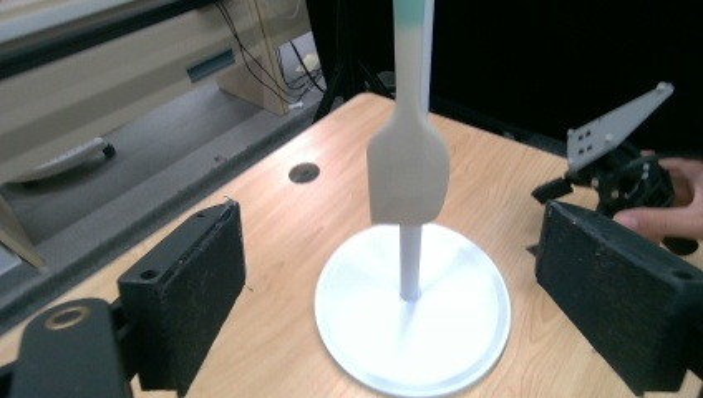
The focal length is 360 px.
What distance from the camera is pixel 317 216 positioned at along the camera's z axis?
1.633ft

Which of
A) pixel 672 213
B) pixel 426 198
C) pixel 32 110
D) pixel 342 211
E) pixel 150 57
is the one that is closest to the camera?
pixel 426 198

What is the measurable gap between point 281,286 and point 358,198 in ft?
0.554

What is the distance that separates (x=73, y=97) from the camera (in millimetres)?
1121

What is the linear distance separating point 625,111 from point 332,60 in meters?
1.367

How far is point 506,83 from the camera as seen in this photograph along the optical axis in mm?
1298

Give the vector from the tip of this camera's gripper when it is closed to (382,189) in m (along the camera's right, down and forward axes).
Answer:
(0.011, -0.012, 0.125)

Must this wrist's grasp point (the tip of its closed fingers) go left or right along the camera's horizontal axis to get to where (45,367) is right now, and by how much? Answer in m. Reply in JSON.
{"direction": "left", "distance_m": 0.053}

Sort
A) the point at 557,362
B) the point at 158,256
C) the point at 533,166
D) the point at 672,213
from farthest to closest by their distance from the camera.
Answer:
1. the point at 533,166
2. the point at 557,362
3. the point at 672,213
4. the point at 158,256

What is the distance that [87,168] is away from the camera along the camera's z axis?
1.617m

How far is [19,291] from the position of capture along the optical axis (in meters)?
1.151

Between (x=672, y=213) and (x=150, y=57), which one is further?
(x=150, y=57)

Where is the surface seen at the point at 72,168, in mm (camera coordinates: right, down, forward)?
(-1270, -137, 1626)

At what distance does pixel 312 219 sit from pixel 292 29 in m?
1.376

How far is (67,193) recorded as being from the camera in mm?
1506

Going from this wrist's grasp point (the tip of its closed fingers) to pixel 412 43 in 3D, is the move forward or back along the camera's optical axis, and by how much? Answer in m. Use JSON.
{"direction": "forward", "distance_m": 0.062}

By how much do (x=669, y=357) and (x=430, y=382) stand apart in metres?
0.293

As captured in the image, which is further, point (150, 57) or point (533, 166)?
point (150, 57)

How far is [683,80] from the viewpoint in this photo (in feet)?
3.157

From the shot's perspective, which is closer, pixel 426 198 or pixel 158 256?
pixel 158 256

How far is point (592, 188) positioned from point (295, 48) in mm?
1752

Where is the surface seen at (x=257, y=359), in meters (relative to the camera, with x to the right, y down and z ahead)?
(-0.093, 0.162, 0.361)

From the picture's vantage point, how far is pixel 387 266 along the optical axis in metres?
0.416

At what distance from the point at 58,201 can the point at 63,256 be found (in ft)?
1.151

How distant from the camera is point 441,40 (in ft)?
4.412

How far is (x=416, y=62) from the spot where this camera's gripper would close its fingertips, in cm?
10.6

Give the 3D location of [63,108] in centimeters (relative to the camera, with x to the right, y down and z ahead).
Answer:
(-89.9, -28.2, 111.7)
